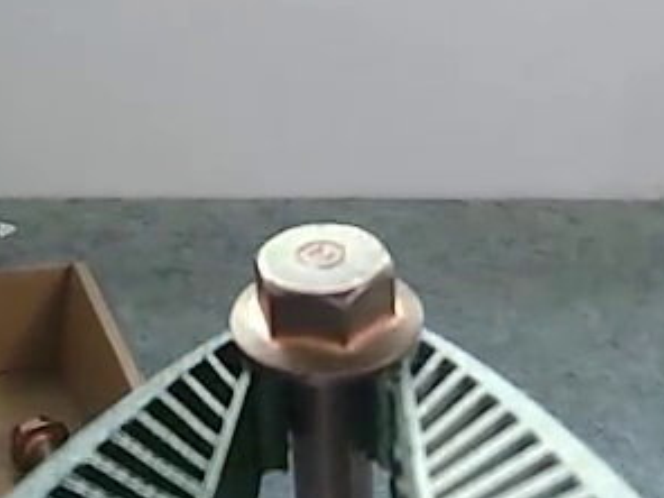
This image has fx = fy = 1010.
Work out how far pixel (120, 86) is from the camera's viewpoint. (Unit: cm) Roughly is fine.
50 centimeters
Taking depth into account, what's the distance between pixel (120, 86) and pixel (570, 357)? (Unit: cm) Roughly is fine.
26 centimeters
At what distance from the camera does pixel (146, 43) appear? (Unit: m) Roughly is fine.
0.49 meters
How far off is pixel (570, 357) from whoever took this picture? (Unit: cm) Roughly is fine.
51 centimeters
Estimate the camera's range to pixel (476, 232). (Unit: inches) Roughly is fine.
24 inches
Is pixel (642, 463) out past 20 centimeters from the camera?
Yep
